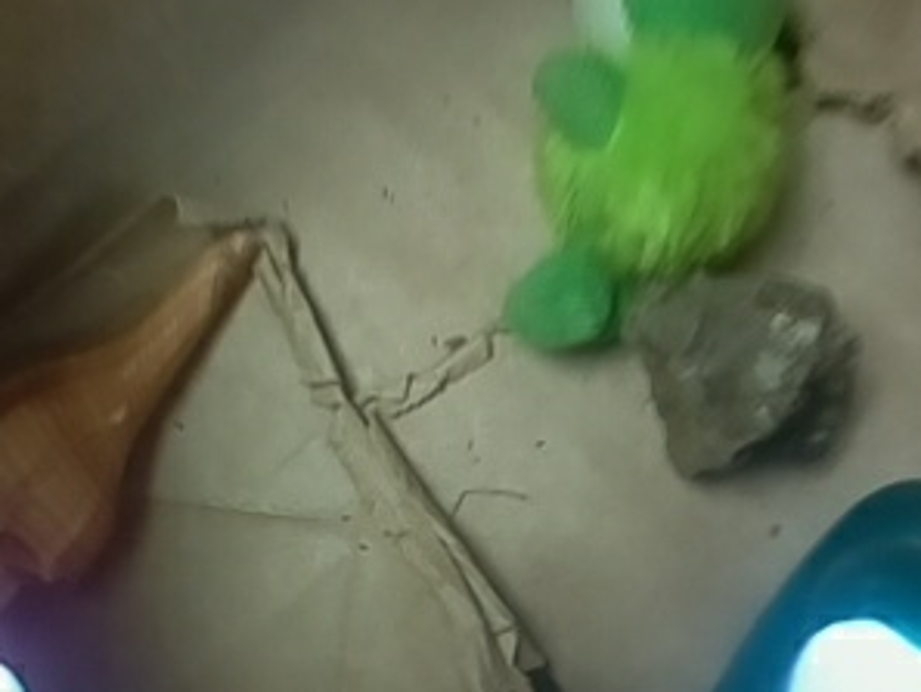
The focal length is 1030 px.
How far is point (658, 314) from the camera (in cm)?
16.1
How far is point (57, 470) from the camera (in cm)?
17.8
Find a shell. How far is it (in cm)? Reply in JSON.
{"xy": [82, 426], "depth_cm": 18.3}
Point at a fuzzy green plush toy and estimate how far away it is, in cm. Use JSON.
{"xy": [671, 113], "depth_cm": 15.3}
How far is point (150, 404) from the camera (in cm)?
19.4
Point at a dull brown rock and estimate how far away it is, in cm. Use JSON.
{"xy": [748, 377], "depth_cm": 15.0}
